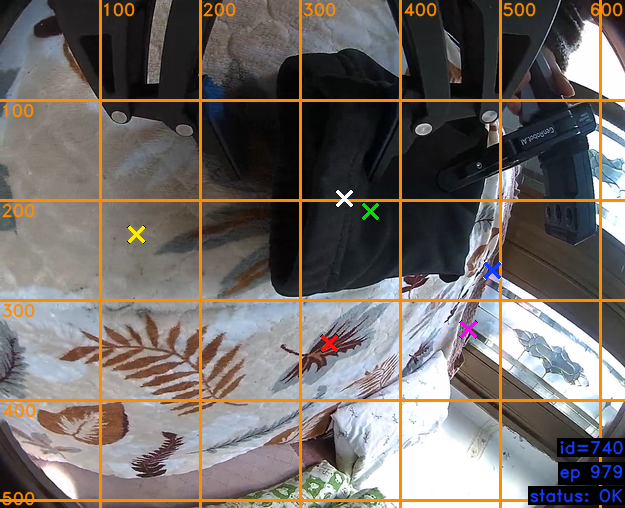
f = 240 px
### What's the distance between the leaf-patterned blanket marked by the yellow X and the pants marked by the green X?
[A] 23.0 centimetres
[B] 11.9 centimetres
B

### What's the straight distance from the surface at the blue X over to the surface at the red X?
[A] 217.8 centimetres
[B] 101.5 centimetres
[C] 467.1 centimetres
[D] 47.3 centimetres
B

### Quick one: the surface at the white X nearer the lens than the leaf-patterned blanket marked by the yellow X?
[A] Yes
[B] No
A

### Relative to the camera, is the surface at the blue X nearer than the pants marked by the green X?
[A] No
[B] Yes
A

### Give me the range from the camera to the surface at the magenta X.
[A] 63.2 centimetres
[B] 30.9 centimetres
A

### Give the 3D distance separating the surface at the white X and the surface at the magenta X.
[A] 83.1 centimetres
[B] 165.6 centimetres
A

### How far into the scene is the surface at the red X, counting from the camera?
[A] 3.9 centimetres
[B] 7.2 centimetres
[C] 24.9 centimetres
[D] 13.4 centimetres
C

